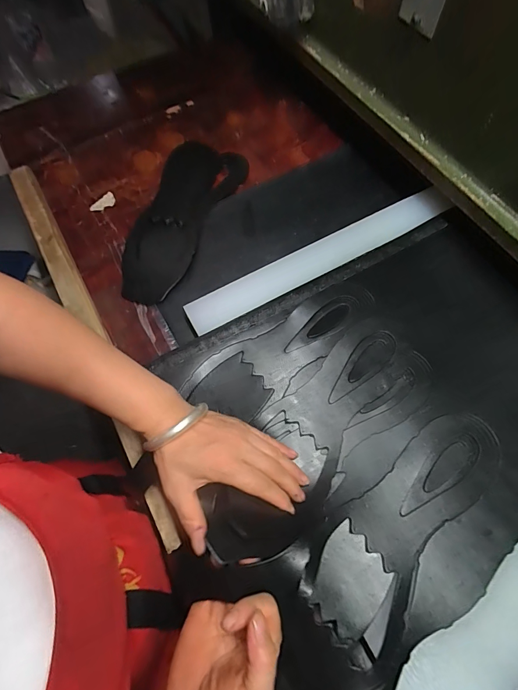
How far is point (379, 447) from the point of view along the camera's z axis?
0.375 m

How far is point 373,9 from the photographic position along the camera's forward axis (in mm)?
461

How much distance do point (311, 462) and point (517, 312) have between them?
0.311m

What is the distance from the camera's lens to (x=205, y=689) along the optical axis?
250mm

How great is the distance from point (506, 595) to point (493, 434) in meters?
0.144

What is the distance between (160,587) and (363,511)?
0.786ft

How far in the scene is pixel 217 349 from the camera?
0.430 metres

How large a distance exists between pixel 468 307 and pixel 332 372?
189 millimetres

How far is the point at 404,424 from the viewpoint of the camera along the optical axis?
0.384m

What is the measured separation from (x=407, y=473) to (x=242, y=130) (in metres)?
0.606

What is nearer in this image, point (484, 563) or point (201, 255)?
point (484, 563)

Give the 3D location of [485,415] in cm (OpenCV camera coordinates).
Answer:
(24.4, 7.6, 38.2)

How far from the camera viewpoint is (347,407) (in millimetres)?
392

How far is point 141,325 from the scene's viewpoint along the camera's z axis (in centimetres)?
48.4

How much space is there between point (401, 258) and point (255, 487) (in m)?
0.351

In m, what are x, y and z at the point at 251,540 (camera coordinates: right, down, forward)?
(-0.006, 0.162, 0.293)

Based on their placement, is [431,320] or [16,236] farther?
[16,236]

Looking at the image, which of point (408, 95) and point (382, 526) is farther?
point (408, 95)

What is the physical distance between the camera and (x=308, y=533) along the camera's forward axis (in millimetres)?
314

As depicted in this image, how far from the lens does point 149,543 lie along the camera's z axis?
0.415 metres

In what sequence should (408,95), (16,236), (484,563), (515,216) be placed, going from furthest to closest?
(16,236), (408,95), (515,216), (484,563)

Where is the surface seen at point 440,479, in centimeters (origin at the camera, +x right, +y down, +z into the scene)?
(18.5, 13.7, 35.9)

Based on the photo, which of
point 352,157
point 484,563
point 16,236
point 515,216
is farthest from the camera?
point 16,236
